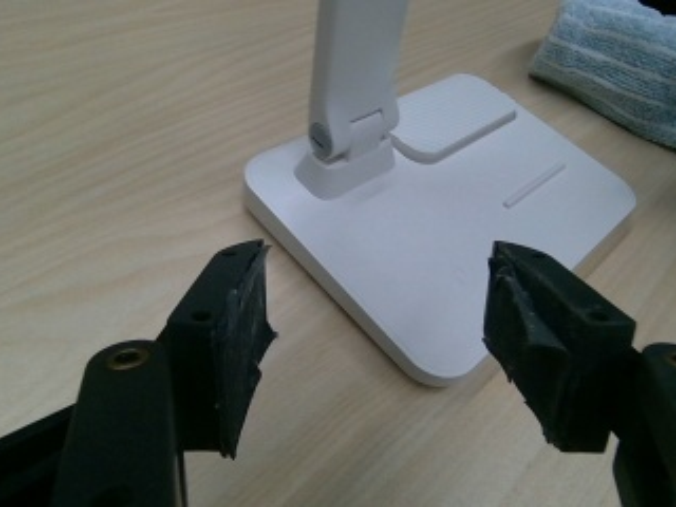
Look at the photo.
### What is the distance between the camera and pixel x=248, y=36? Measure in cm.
roughly 29.6 cm

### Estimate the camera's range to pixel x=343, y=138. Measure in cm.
roughly 17.9 cm

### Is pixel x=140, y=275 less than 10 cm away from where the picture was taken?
nope

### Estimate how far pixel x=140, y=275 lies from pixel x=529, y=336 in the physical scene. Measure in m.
roughly 0.143 m

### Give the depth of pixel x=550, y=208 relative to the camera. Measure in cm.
roughly 21.3 cm

